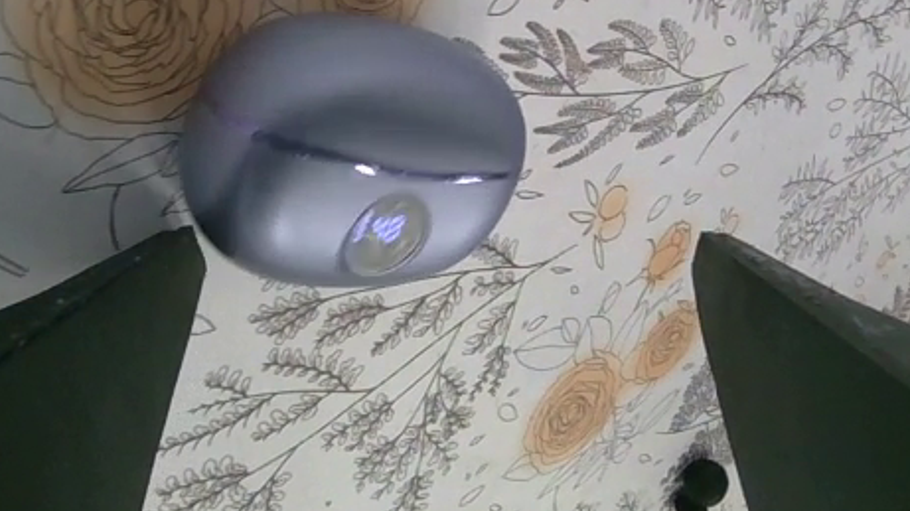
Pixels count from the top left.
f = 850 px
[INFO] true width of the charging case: 2.4 in
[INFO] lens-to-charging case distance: 5.1 in
